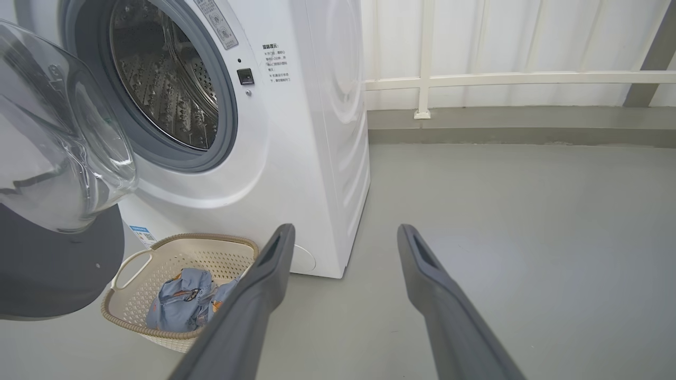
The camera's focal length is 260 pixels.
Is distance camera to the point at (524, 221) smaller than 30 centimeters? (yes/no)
no

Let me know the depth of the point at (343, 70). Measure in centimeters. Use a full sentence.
The camera is separated from the point at (343, 70) by 48.4 centimeters.

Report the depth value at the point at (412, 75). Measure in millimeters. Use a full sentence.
Seen from the camera, the point at (412, 75) lies at a depth of 1091 millimeters.

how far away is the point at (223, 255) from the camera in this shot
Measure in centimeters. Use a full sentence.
Seen from the camera, the point at (223, 255) lies at a depth of 59.2 centimeters.

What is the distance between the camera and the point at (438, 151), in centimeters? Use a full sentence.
The distance between the lens and the point at (438, 151) is 103.9 centimeters.

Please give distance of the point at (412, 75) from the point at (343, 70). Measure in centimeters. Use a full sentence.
The distance of the point at (412, 75) from the point at (343, 70) is about 72.3 centimeters.

